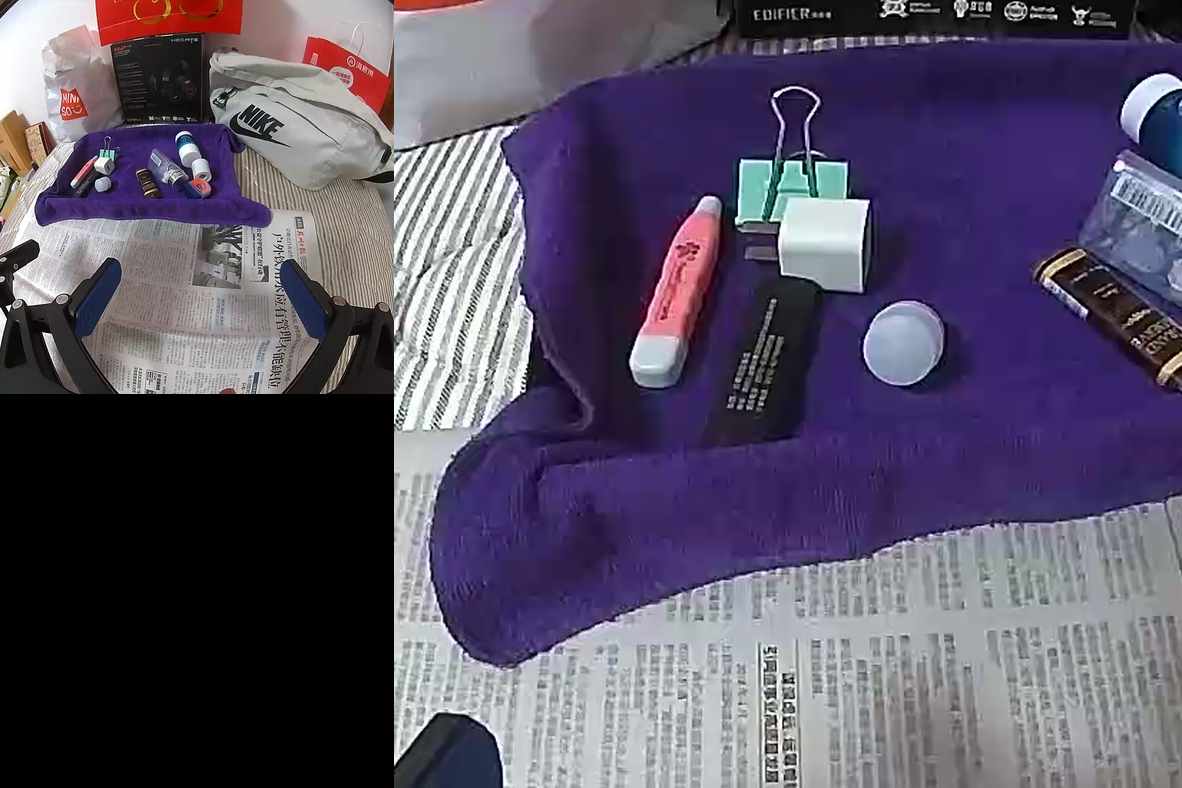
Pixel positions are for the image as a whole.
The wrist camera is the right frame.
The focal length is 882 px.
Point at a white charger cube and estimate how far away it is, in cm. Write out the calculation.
Position in the image: (825, 245)
Opposite edges: (777, 244), (869, 245)
Span in pixels = √((869 − 777)² + (245 − 244)²) = 92 px
Actual span ≈ 3.1 cm
Depth = focal length × actual span / span in pixels = 882 × 3.1 / 92 = 29.7 cm
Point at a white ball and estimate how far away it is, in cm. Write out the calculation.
Position in the image: (903, 341)
Opposite edges: (888, 384), (922, 305)
Span in pixels = √((922 − 888)² + (384 − 305)²) = 86 px
Actual span ≈ 2.7 cm
Depth = focal length × actual span / span in pixels = 882 × 2.7 / 86 = 27.7 cm
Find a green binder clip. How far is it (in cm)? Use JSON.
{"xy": [795, 169], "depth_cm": 31.6}
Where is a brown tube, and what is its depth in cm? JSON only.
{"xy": [1136, 320], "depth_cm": 28.2}
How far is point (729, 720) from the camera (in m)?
0.224
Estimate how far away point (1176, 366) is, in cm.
27.2
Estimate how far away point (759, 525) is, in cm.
23.7
